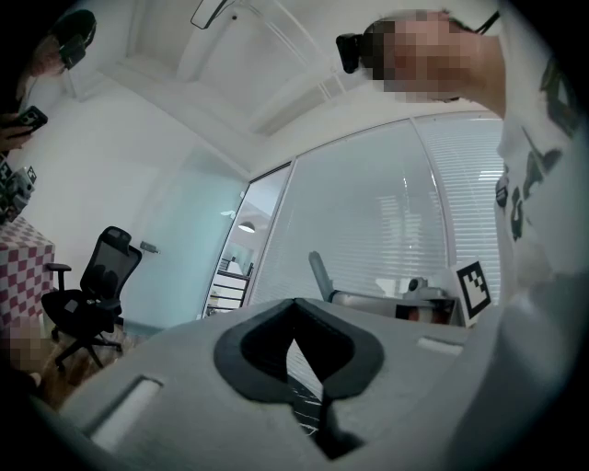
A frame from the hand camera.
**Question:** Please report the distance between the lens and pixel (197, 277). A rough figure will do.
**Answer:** Pixel (197, 277) sits about 148 cm away.

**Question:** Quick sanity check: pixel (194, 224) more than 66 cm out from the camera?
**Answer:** yes

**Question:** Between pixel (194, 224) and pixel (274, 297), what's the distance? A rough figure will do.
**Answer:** It's about 133 cm.

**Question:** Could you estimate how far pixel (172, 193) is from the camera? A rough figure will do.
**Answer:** 123 cm.

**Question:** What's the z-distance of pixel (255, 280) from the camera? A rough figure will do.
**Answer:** 102 cm from the camera.

